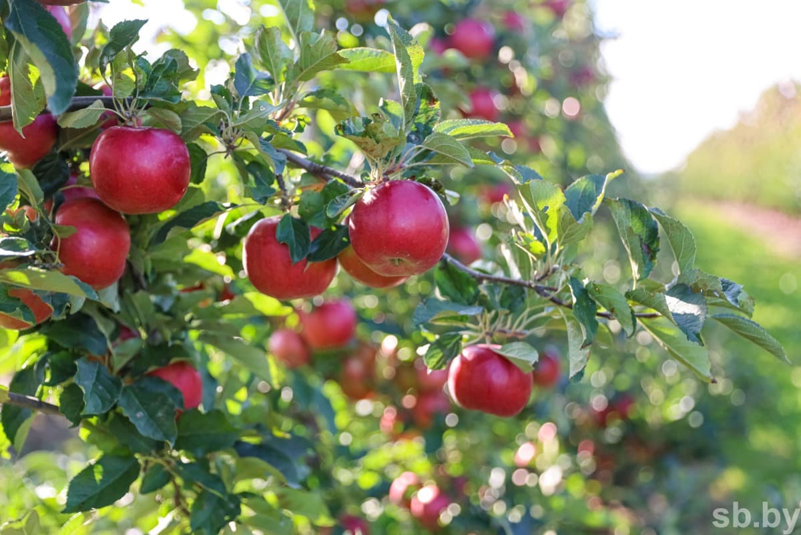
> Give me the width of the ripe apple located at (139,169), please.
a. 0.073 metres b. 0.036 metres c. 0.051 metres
a
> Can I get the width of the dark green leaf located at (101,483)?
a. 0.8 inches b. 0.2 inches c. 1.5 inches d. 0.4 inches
c
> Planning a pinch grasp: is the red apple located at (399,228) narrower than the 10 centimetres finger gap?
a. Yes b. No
a
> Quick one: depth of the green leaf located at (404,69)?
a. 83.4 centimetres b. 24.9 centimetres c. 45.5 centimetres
a
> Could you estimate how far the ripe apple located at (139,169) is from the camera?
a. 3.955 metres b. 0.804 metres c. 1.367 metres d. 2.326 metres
b
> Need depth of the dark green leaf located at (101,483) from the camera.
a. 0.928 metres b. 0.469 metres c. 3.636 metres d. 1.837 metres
a
